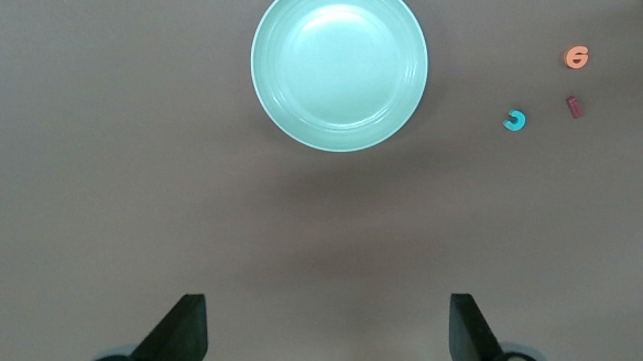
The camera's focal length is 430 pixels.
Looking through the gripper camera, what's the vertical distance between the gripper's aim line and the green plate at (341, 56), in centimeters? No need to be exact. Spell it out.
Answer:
Up thirteen centimetres.
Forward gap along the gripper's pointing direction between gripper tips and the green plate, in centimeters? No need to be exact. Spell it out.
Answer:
Thirty-four centimetres.
